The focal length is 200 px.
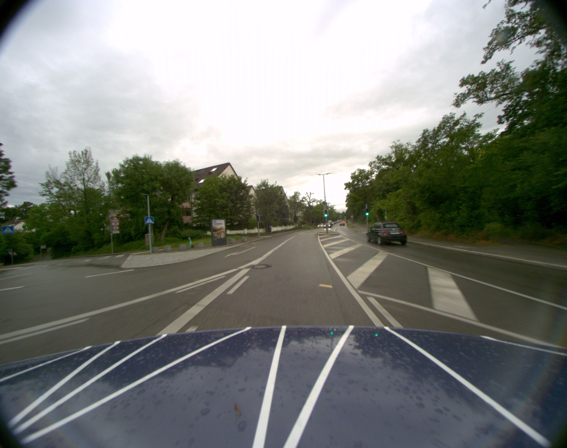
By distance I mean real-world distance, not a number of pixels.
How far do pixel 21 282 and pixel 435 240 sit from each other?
2325 cm

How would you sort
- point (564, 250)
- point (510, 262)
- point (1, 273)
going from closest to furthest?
point (510, 262) < point (564, 250) < point (1, 273)

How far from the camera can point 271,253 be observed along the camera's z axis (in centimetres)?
1167

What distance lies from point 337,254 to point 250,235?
21.1 m

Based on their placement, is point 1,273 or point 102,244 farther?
point 102,244

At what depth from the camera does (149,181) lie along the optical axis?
21.2m

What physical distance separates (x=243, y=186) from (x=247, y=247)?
51.6ft

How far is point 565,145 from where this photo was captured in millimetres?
9694

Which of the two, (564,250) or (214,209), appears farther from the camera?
(214,209)

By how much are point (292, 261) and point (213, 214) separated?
68.9 feet

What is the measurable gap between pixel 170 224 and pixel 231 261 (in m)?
22.2

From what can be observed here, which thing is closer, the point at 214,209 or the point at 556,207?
the point at 556,207

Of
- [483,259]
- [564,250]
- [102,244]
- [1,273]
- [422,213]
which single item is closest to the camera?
[483,259]

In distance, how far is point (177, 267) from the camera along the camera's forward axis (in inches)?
356

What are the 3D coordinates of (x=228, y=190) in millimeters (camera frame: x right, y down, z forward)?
(-7800, -5013, 27921)

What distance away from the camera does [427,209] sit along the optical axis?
57.5 feet

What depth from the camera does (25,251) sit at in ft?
154

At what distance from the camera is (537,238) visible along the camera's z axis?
463 inches

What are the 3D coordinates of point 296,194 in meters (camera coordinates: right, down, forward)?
(4.25, -11.72, 73.17)

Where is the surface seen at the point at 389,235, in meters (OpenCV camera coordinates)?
(6.08, 0.55, 11.54)

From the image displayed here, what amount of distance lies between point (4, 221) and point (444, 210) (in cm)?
3750

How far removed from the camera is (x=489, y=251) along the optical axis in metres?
9.27

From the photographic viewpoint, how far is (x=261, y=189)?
35739 millimetres
